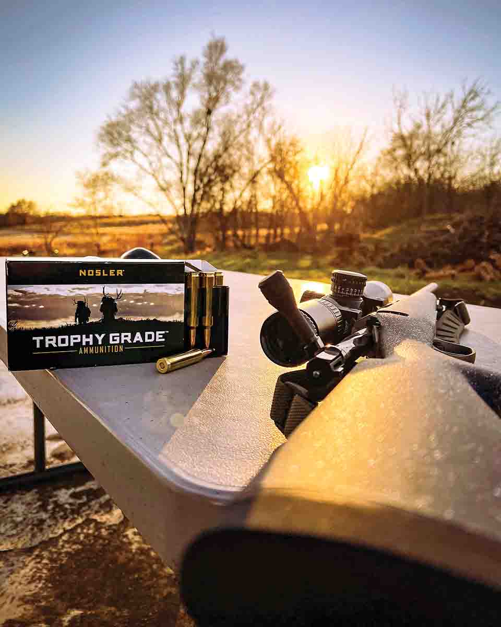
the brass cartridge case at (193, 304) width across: 11mm
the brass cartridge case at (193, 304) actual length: 81mm
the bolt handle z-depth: 562mm
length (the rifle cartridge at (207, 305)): 82mm
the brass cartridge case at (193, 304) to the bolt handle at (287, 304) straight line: 197mm
